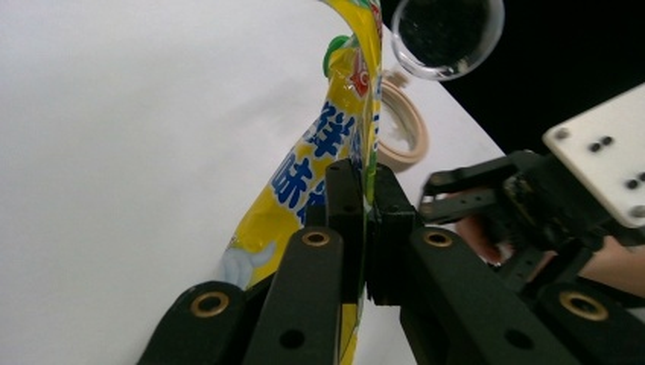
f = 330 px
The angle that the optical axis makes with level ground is 48 deg.
